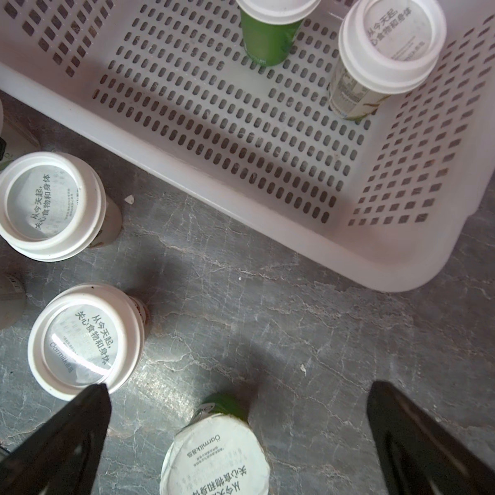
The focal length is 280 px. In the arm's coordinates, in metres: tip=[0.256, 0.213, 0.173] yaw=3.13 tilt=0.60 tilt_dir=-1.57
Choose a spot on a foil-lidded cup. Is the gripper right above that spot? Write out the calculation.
Foil-lidded cup: pixel (215, 458)
Spot straight below the gripper: (237, 326)
Offset right in the image ~ -0.015 m
Offset up in the image ~ -0.071 m
Image right, in the arm's axes = (cos(yaw), sin(yaw)) = (cos(3.13), sin(3.13)) = (-1.000, 0.012)
Image up, in the arm's axes = (-sin(yaw), cos(yaw)) = (-0.012, -1.000)
Move = offset right * image right + offset up * image up = -0.015 * (-1.000, 0.012) + (-0.071) * (-0.012, -1.000) = (0.016, 0.071) m
Goal = tip + move = (0.256, 0.213) + (0.016, 0.071) = (0.272, 0.284) m
Distance to move = sqrt(0.016**2 + 0.071**2) = 0.073 m
Lined up (within 0.02 m)? 0.073 >= 0.02, so no
